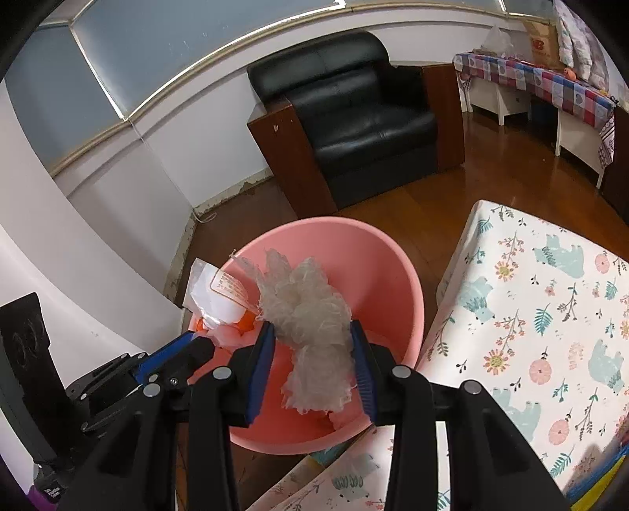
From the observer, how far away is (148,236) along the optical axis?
3.732 feet

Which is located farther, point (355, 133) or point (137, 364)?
point (355, 133)

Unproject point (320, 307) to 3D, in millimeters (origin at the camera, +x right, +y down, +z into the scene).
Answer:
(3, 19, 112)

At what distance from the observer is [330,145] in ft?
2.75

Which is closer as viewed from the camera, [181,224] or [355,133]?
[355,133]

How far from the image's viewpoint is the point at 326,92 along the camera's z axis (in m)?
1.02

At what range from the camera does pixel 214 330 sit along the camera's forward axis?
157 mm

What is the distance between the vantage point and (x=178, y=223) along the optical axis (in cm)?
145.7

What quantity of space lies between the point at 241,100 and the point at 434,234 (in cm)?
134.4

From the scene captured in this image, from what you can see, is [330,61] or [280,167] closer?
[280,167]

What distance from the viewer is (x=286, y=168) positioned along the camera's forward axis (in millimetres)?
883

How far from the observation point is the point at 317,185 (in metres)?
0.96

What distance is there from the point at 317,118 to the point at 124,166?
1.14 metres

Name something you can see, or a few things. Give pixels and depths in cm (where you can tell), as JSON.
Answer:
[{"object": "floral cloth", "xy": [550, 315]}, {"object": "pink basin", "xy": [393, 267], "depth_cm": 19.1}]

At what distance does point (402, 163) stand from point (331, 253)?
0.87 m

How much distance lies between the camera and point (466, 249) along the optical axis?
0.675 ft

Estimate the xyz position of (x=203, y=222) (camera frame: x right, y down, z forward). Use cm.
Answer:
(-80.2, -32.6, 162.1)

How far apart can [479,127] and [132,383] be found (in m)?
1.97
